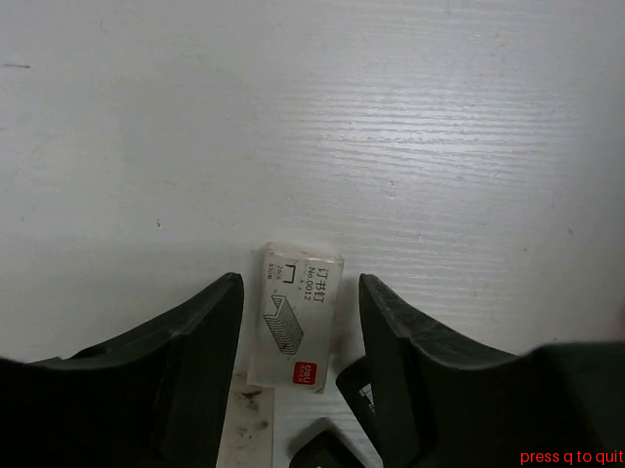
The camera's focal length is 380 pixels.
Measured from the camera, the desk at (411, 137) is 15.6 centimetres away.
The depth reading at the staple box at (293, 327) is 14.3 centimetres.
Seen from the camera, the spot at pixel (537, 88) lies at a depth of 15.8 centimetres.
